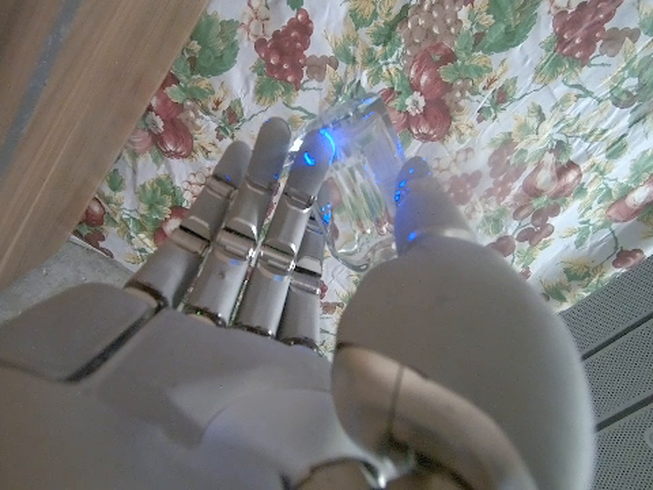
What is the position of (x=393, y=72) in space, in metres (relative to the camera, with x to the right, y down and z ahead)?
(0.098, -0.240, 0.485)

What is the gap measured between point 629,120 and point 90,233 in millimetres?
943

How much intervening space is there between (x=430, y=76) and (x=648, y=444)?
48.54 inches

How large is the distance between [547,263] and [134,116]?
0.784 metres

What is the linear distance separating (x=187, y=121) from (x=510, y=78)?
1.656 ft

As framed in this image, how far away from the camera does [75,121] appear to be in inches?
11.81

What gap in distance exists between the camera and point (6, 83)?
19.2 cm

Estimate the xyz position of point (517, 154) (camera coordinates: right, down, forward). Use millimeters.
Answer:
(313, -138, 550)

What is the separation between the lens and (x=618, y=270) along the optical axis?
62.7cm

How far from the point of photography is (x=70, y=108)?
0.276 meters

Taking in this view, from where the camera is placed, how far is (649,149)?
1.841 feet

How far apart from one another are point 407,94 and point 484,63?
0.373ft

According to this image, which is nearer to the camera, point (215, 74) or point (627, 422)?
point (215, 74)

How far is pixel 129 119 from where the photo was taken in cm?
42.4

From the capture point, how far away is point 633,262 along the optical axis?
2.032 ft

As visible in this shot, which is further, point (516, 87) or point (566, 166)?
point (566, 166)

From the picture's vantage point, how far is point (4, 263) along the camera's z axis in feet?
1.167

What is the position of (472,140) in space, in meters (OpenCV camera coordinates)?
(0.235, -0.156, 0.535)

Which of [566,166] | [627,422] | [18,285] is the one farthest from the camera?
[627,422]

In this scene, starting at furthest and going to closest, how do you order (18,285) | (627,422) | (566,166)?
1. (627,422)
2. (566,166)
3. (18,285)

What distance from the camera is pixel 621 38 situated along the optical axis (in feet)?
1.609

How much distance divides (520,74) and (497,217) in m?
0.214
